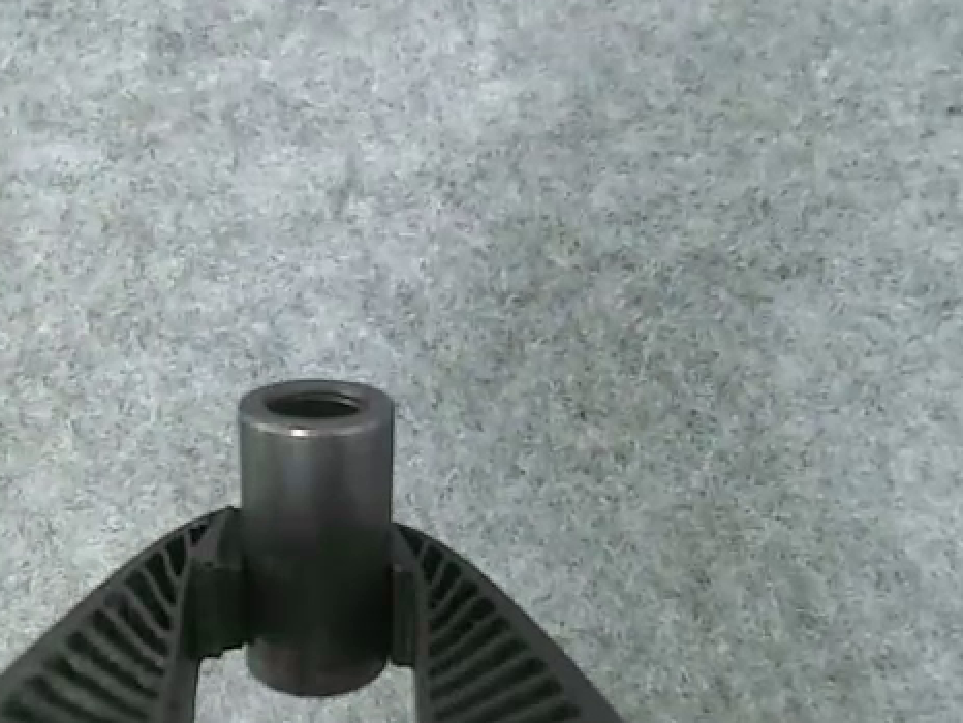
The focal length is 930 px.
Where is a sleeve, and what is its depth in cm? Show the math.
Location: (313, 494)
Endpoints: (316, 381), (316, 695)
Apparent size = 695 - 381 = 314 px
True size ≈ 4.2 cm
Distance from the camera = focal length * true size / apparent size = 930 * 4.2 / 314 = 12.4 cm
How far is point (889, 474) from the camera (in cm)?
20.6
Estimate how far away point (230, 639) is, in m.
0.121
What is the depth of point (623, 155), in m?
0.229
